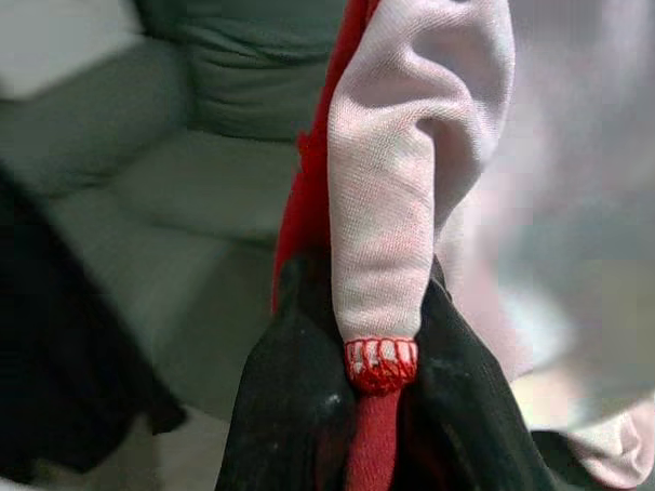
Depth ordering question: the surface at x=117, y=147 in front of the surface at x=412, y=217 relative to the camera? True or false? -> False.
how far away is the surface at x=164, y=60 from the camera in this shot -> 89.5 cm.
If you stretched a string from the surface at x=499, y=67 straight to the surface at x=2, y=74, how long would it be? -> 94.8 cm.
Quick one: the surface at x=194, y=79 nearer the lens than the surface at x=431, y=108? True or false? -> False.
what depth is the surface at x=499, y=67 at -> 7.1 cm.
Let me know the depth of the surface at x=2, y=74. -> 76.0 cm.
Please determine how far apart the surface at x=117, y=147 and the surface at x=431, y=108 are. -> 88.1 cm.
